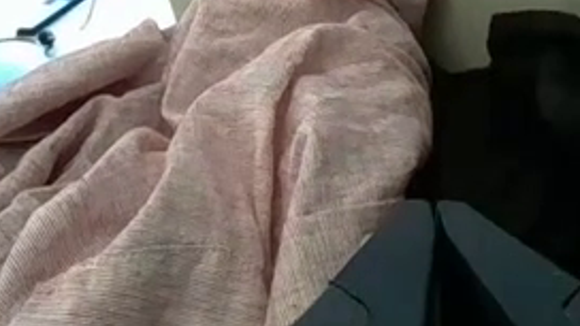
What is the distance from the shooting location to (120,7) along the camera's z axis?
9.988ft

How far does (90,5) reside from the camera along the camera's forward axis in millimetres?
3136

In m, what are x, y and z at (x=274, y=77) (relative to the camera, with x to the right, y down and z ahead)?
(-0.006, -0.036, 0.287)

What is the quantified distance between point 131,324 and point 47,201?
0.076 m

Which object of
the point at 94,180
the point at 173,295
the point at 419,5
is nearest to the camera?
the point at 173,295

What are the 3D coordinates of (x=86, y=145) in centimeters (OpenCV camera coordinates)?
(-9.2, -0.8, 32.5)

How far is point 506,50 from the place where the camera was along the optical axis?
0.349 meters

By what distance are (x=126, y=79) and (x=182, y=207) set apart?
14.8cm

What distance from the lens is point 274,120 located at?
269 mm

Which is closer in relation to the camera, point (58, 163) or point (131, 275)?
point (131, 275)

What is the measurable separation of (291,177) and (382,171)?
3.3 cm

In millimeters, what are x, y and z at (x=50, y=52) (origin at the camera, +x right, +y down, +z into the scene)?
(-935, -440, 2779)

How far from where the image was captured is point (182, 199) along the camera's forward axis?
9.47 inches

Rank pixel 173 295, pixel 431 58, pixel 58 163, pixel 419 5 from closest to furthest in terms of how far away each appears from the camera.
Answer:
pixel 173 295
pixel 58 163
pixel 419 5
pixel 431 58

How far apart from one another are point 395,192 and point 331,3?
151 mm

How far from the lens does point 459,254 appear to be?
0.274ft

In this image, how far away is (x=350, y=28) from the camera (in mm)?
317

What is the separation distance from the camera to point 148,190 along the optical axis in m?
0.255

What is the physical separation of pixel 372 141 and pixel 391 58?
0.073 metres

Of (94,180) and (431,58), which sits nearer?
(94,180)

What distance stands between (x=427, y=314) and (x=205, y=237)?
161 mm

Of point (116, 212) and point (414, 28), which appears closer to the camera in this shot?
point (116, 212)

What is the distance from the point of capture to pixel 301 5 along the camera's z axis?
0.355 metres
